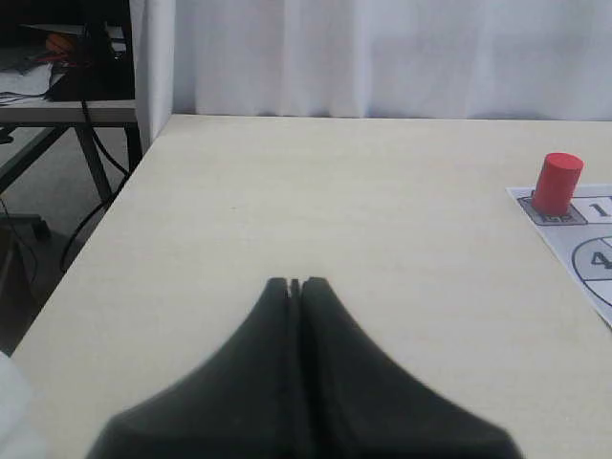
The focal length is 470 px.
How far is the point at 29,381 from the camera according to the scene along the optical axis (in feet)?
1.060

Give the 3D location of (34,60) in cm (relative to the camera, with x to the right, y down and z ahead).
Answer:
(-50.1, -27.5, 88.5)

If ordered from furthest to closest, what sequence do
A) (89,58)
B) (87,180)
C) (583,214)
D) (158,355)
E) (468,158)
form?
(87,180) > (89,58) > (468,158) > (583,214) > (158,355)

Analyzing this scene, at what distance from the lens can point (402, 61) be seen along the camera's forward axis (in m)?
0.644

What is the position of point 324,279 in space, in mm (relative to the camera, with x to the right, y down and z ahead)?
(18, 62, 405)

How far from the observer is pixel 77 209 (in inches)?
66.48

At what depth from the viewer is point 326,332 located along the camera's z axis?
0.291 feet

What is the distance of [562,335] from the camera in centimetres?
33.9

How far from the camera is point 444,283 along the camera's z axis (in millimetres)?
388

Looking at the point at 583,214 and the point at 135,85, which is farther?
the point at 135,85

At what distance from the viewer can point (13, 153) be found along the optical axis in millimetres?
1157

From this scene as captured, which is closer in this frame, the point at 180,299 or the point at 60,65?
the point at 180,299

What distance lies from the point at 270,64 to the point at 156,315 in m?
0.403

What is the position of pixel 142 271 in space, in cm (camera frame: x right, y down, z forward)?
(-14.3, 5.5, 41.6)

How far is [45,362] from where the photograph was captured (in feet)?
1.107

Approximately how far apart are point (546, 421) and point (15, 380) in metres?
0.316

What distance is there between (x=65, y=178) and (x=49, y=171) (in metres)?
0.111

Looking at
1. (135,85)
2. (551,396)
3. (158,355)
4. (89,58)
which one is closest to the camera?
(551,396)

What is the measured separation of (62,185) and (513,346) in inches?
74.26

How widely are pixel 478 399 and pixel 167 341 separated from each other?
217 millimetres

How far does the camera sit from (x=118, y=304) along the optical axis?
0.382 m

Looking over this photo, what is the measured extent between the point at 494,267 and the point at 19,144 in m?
1.176

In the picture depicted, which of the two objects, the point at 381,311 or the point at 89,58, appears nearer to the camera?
the point at 381,311
